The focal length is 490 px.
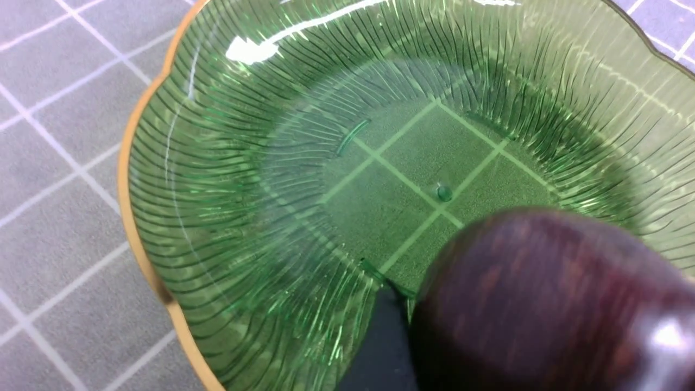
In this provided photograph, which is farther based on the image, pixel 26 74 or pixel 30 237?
pixel 26 74

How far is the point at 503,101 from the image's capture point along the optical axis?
0.808 feet

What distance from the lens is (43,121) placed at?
21.9 centimetres

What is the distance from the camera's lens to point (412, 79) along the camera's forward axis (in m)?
0.249

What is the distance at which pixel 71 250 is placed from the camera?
192 millimetres

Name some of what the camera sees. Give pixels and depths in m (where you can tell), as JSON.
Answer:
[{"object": "plate", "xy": [217, 190], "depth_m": 0.204}, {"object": "dark-purple mangosteen", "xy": [543, 304]}]

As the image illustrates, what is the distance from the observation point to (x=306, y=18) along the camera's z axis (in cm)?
22.6

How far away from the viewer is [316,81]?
0.781 feet

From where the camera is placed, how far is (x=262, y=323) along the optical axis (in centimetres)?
18.4

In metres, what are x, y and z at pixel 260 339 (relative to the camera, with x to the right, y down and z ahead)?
(-0.033, 0.051, 0.181)

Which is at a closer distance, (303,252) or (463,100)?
(303,252)

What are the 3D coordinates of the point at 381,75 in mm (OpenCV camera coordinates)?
(16, -64, 247)

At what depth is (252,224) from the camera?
0.206m

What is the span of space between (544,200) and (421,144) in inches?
2.49

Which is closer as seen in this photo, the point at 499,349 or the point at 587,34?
the point at 499,349

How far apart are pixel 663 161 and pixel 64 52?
0.283m

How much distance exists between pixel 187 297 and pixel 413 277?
0.295 ft

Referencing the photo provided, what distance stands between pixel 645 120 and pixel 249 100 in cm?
17.6
